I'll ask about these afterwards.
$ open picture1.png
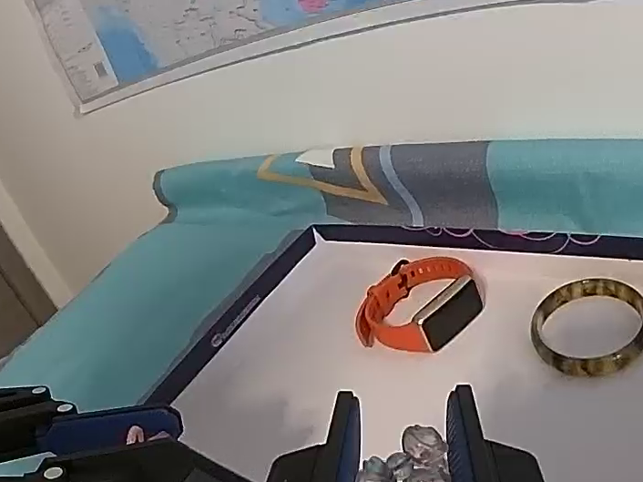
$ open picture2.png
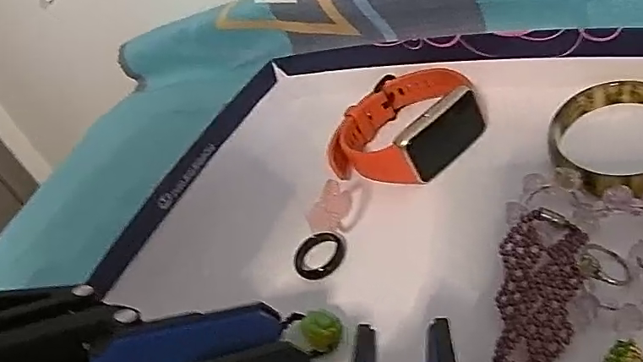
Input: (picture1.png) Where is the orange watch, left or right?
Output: right
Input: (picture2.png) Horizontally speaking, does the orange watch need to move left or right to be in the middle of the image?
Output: left
